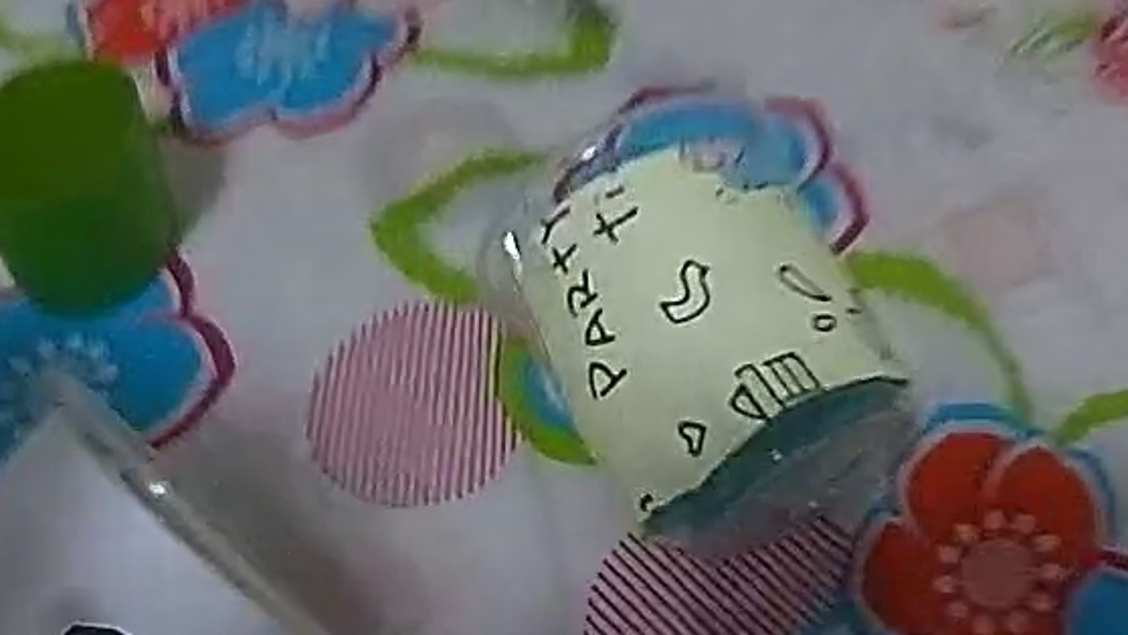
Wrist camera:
Considering only width, is the pale yellow label narrow enough to pass between fingers opened to 0.1 m? Write 1 for yes and 0 for no.
1
Compared with the small green cup, which side is the pale yellow label on in the image, left or right?
Right.
Compared with the pale yellow label, is the small green cup down or up in the picture?
Up.
